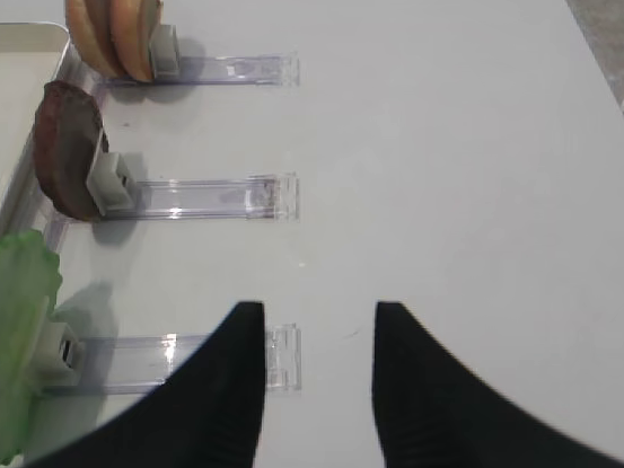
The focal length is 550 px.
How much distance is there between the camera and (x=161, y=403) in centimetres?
7.7

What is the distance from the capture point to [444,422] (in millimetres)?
75

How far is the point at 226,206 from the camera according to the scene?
1.235 feet

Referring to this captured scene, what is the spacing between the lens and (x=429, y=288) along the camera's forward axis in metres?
0.341

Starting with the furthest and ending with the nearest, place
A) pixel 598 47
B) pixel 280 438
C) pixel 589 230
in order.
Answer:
pixel 598 47
pixel 589 230
pixel 280 438

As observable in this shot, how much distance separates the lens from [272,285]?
0.339 metres

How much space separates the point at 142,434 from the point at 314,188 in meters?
0.326

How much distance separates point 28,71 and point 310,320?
317mm

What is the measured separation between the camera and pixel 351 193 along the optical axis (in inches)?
15.21

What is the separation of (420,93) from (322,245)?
0.598 feet

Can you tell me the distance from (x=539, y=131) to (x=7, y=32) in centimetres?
43.9

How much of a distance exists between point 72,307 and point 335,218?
17.0cm

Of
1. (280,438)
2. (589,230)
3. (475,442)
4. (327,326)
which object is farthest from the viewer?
(589,230)

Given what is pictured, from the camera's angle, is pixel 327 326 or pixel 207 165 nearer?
pixel 327 326

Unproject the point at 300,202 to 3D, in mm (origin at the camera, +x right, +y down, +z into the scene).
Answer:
(-8, -22, 380)

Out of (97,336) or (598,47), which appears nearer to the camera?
(97,336)

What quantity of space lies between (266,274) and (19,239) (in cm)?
13.8

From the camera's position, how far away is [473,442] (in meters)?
0.067

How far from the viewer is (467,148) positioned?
421 millimetres

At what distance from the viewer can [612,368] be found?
0.315 m

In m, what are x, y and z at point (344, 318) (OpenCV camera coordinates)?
(0.019, 0.050, 0.325)

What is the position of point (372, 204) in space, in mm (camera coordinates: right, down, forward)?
(42, -20, 381)

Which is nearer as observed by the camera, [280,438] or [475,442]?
[475,442]
